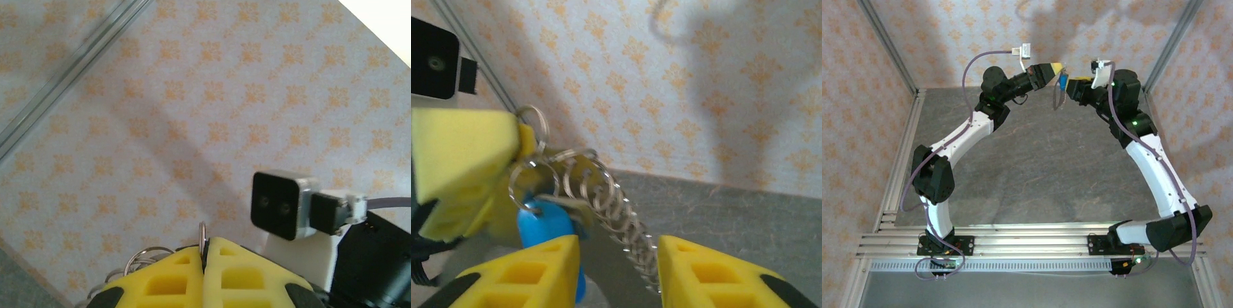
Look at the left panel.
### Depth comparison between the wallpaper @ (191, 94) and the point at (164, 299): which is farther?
The wallpaper @ (191, 94)

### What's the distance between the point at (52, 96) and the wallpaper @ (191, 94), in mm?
Approx. 316 mm

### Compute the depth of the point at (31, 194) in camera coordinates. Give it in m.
Approx. 0.629 m

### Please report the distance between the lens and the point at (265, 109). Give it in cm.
Approx. 62.3 cm

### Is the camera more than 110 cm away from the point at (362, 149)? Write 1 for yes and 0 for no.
0

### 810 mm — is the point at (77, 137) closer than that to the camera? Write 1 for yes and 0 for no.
1

